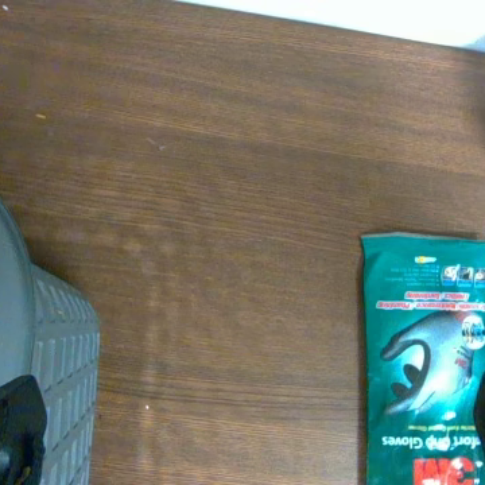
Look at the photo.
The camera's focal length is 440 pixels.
In this image, is the grey basket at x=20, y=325 less than 5 inches from the tips of the fingers? Answer: yes
